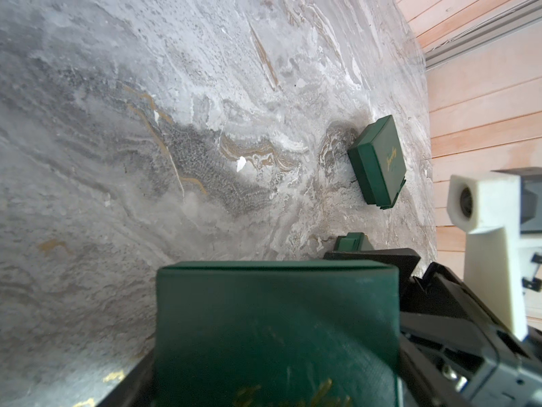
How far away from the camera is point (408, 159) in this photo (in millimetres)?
453

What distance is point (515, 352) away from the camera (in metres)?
0.107

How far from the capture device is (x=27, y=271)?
101 mm

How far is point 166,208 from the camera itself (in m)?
0.140

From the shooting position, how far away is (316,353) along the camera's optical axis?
0.070 metres

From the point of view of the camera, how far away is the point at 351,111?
0.989 ft

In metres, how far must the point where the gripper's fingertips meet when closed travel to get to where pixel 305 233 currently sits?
0.133

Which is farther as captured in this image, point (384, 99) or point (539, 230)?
point (384, 99)

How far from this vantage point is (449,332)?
0.363ft

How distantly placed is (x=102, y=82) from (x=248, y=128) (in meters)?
0.091

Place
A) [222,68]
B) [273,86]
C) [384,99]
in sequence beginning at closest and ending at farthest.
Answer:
[222,68] < [273,86] < [384,99]

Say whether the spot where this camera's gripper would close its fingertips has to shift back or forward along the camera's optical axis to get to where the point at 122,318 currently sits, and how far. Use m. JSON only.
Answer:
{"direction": "forward", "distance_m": 0.028}

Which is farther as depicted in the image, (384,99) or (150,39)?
(384,99)

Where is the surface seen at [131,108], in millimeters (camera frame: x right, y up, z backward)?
(-77, 49, -132)

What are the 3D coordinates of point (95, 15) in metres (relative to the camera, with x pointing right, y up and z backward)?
(-0.090, 0.091, -0.124)

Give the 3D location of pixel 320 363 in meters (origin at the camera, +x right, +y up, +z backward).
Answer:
(0.016, -0.047, -0.070)

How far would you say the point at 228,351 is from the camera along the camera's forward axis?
0.230ft

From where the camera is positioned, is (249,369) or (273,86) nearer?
(249,369)

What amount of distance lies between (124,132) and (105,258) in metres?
0.063

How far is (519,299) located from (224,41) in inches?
9.46

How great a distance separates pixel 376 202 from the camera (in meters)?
0.294

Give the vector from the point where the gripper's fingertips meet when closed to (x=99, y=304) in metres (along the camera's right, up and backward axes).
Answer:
(-0.090, 0.006, -0.022)

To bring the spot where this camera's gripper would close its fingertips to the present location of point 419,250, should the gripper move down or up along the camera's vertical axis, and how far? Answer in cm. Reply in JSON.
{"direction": "down", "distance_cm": 4.1}

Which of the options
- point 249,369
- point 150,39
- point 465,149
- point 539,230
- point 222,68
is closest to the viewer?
point 249,369

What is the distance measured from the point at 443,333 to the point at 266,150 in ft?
0.537

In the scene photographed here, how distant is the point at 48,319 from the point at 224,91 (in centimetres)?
15.6

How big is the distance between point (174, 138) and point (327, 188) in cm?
16.4
